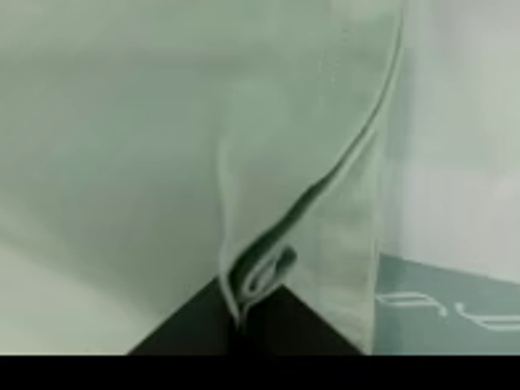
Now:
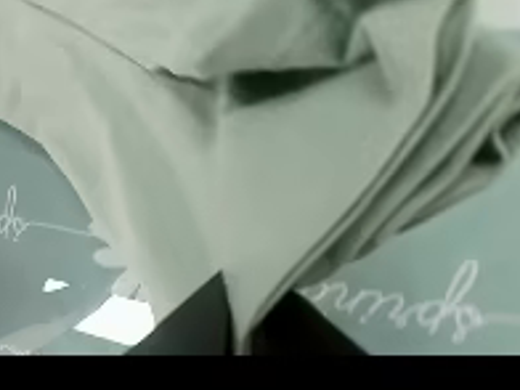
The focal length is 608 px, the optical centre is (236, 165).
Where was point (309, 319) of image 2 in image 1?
on the gripper
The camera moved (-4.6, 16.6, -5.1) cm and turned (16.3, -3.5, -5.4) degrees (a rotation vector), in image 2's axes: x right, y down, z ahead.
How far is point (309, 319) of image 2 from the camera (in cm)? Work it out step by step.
Match in image 1: it moves with the camera, so can't triangulate
Depth ~ 15.0 cm
